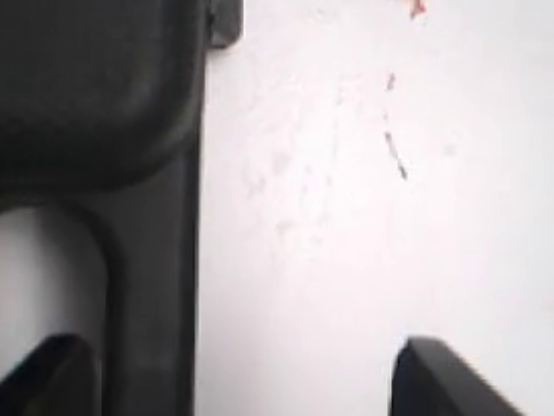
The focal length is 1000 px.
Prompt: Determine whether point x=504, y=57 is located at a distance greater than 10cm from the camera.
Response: Yes

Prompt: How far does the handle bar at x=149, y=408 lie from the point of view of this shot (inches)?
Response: I'd estimate 5.7in.

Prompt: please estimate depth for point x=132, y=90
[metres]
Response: Close to 0.129m.

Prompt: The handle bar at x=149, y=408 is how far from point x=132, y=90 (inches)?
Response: It's about 1.9in.

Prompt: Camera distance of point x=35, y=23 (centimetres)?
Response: It's about 12.6cm away.

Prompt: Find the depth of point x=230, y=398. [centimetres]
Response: It's about 18.5cm away.

